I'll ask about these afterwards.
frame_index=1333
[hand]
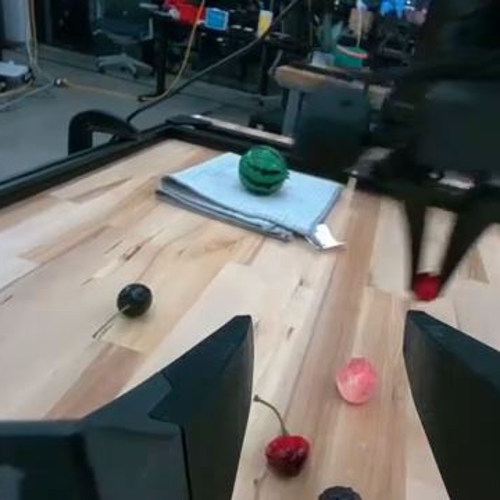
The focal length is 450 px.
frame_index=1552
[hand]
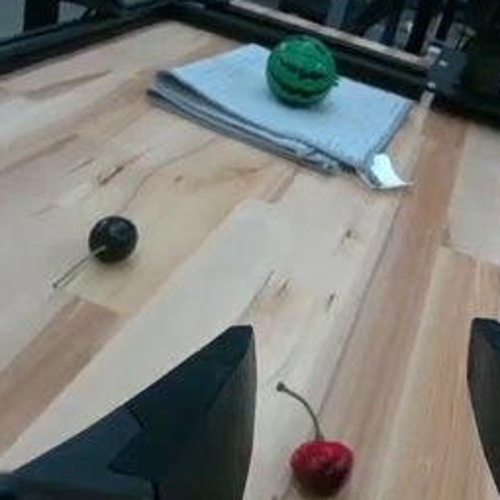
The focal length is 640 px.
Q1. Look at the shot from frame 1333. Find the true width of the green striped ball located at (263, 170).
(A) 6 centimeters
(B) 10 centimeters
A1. (A)

